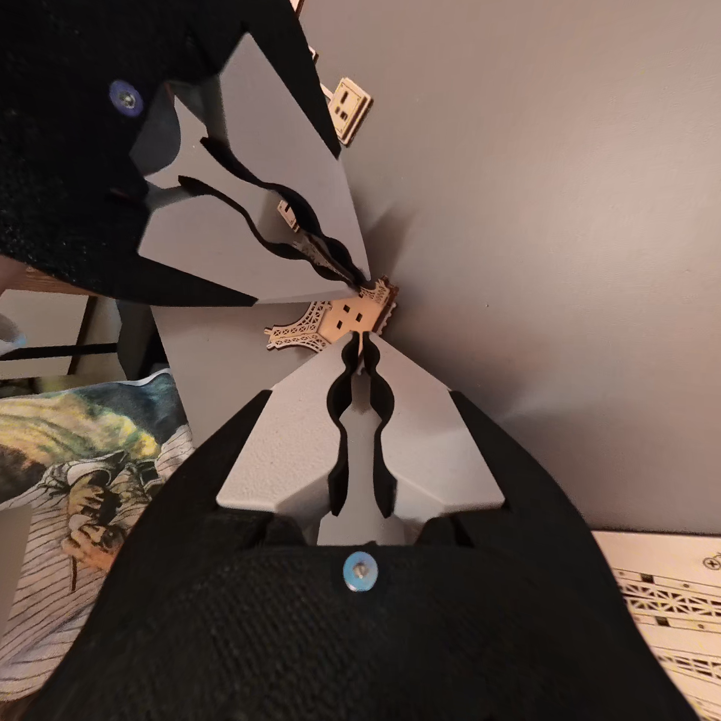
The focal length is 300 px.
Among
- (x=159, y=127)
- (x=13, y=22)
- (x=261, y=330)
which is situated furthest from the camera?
(x=261, y=330)

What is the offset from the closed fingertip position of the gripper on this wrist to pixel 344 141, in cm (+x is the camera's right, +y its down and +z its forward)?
(-0.9, -11.0, 1.9)

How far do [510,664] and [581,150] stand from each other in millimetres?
151

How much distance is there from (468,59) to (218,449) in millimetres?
183

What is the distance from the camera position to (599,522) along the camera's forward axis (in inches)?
4.54

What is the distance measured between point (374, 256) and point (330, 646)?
16.0 centimetres

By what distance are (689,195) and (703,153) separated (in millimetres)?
12

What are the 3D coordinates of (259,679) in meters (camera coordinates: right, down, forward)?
(-0.013, 0.041, 0.039)

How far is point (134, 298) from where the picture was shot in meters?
0.088

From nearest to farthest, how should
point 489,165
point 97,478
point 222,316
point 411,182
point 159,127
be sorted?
point 159,127, point 489,165, point 411,182, point 222,316, point 97,478

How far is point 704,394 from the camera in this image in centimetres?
9.7

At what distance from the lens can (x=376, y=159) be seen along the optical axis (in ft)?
0.535

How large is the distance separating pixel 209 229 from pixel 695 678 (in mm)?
214

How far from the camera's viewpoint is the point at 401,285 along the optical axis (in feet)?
0.524

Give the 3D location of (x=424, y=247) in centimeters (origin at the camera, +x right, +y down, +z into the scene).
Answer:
(3.2, -5.6, 15.0)

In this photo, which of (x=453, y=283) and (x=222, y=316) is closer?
(x=453, y=283)

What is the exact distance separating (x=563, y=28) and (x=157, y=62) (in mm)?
140

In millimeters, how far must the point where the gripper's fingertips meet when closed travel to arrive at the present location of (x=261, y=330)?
112

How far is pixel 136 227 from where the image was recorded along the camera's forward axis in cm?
8.0

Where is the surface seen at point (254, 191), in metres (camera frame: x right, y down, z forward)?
(-0.080, -0.127, 0.227)

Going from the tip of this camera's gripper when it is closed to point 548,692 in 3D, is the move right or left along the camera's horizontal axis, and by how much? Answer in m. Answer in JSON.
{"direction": "right", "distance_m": 0.024}

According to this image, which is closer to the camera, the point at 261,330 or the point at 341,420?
the point at 341,420

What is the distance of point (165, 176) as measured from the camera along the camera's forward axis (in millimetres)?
313

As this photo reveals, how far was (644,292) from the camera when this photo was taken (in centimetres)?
10.4

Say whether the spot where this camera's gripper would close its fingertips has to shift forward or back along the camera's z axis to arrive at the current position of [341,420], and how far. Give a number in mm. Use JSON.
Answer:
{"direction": "forward", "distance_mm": 38}

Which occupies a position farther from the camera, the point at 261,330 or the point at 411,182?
the point at 261,330

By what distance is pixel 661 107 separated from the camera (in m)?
0.098
